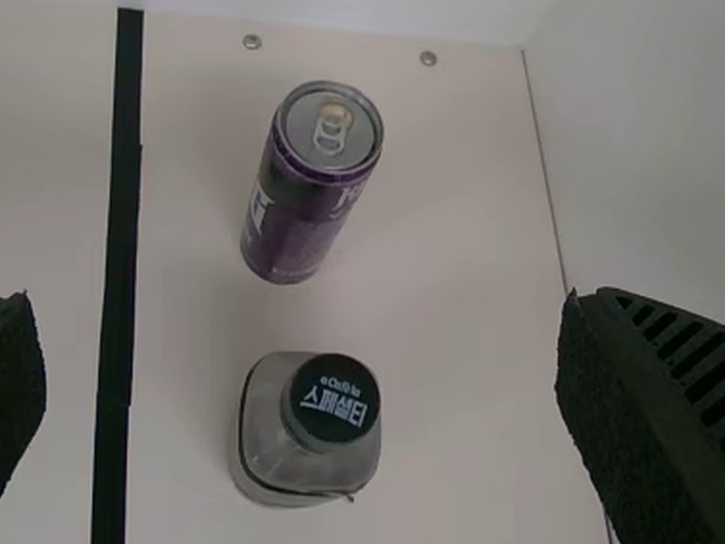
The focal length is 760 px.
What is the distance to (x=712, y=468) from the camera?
7.6 cm

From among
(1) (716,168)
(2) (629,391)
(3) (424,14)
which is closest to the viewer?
(2) (629,391)

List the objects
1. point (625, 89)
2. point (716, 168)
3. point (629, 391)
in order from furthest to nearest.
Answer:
1. point (625, 89)
2. point (716, 168)
3. point (629, 391)

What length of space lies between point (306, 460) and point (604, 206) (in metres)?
0.298

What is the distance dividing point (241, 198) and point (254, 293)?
6.8 cm

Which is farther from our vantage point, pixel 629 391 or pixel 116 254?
pixel 116 254

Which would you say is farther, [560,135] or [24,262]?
[560,135]

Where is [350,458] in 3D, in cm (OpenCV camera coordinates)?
(-0.5, 8.1, 33.1)

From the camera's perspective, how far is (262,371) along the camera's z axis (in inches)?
13.74

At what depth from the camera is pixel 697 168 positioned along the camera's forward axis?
435 millimetres

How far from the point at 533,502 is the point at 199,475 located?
8.40 inches

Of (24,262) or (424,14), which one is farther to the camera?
(424,14)

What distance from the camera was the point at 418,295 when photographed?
0.523 meters

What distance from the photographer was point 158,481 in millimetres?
436

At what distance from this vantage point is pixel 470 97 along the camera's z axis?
0.598m

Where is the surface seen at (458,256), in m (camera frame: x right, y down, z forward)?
(0.069, -0.011, 0.542)

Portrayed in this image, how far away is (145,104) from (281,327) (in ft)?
0.607

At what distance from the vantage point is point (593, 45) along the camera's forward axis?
1.747 feet

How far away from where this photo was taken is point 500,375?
516 millimetres

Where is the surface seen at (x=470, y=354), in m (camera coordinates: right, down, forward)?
(0.073, 0.056, 0.516)

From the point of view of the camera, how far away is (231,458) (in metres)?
0.447

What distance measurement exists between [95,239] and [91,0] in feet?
0.610

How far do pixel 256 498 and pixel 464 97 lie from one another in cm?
34.3
